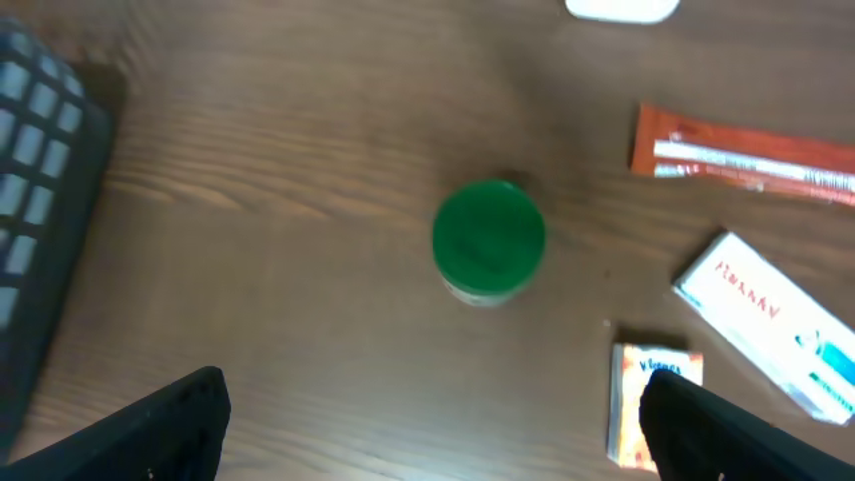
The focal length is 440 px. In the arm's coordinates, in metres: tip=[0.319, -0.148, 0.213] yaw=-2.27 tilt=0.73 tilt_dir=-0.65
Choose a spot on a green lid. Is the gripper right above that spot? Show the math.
Green lid: pixel (488, 225)
Where the gripper would land: (441, 371)
Gap right in the picture ≈ 0.028 m
Gap up in the picture ≈ 0.082 m
Picture right, in the arm's axes = (cos(yaw), sin(yaw)) = (cos(-2.27), sin(-2.27)) = (-0.644, -0.765)
Picture up, in the arm's axes = (-sin(yaw), cos(yaw)) = (0.765, -0.644)
Move = gap right · picture right + gap up · picture up = 0.028 · (-0.644, -0.765) + 0.082 · (0.765, -0.644) = (0.045, -0.074) m
Goal = tip + move = (0.319, -0.148) + (0.045, -0.074) = (0.364, -0.222) m
Length of the move = √(0.045² + (-0.074)²) = 0.087 m
Lined up (within 0.02 m)? 0.087 ≥ 0.02, so no
